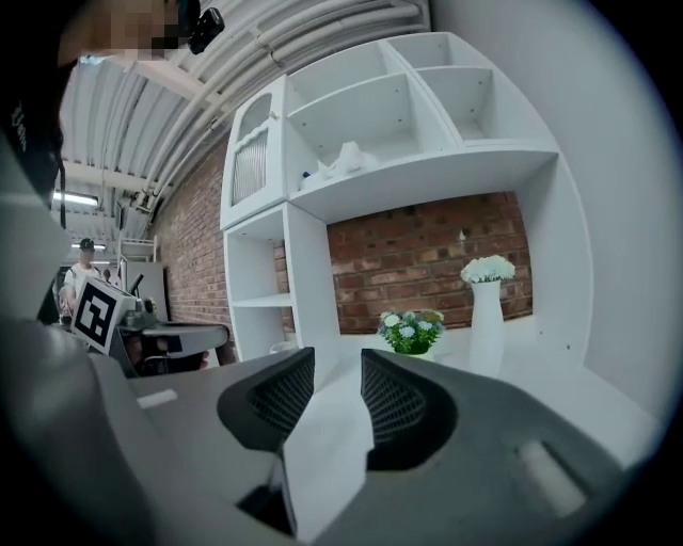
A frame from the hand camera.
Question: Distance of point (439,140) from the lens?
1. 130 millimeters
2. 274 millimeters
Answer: 2. 274 millimeters

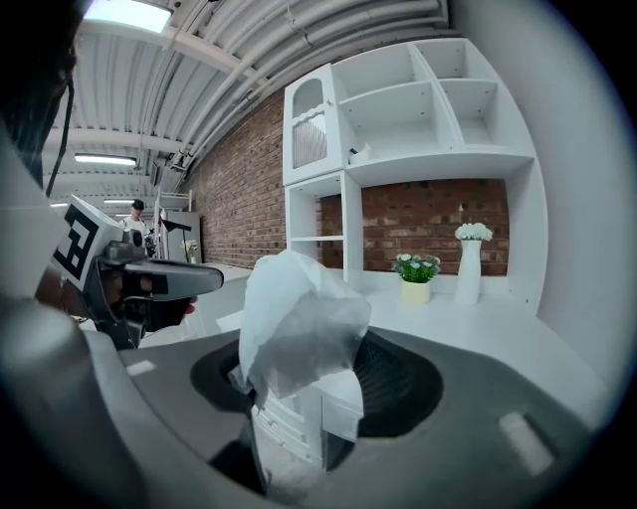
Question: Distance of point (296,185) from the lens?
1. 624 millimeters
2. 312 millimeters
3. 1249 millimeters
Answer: 1. 624 millimeters

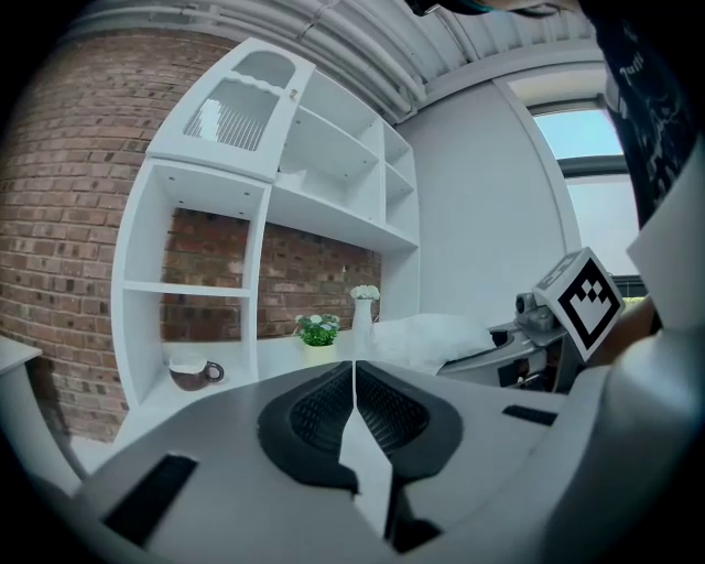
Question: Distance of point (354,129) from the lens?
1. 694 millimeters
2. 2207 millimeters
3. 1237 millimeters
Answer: 1. 694 millimeters

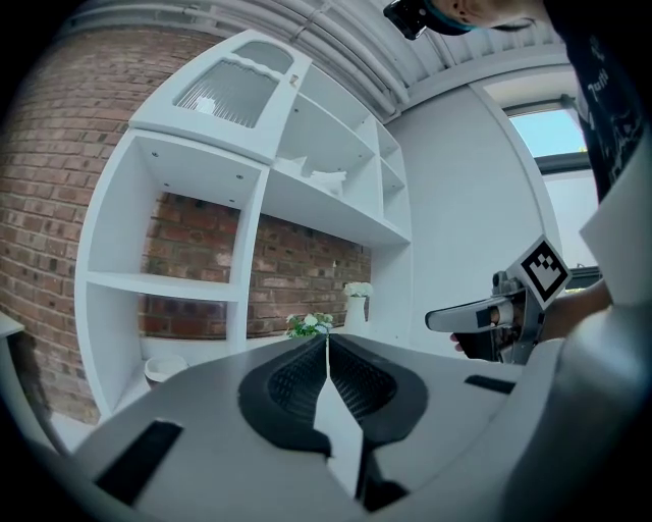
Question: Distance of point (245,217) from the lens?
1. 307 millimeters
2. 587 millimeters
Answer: 1. 307 millimeters

